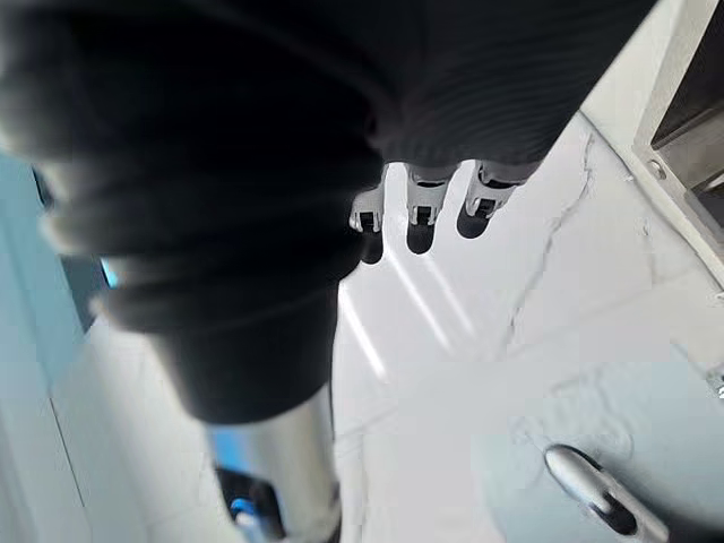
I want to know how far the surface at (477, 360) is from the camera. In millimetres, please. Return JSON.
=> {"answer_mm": 574}
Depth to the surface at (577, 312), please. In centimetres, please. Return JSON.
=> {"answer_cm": 52.0}
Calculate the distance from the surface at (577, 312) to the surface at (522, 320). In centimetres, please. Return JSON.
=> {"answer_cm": 7.7}
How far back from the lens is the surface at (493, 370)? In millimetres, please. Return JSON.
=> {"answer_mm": 562}
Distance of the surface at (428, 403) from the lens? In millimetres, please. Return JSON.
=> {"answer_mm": 600}
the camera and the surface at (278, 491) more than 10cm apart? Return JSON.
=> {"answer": false}
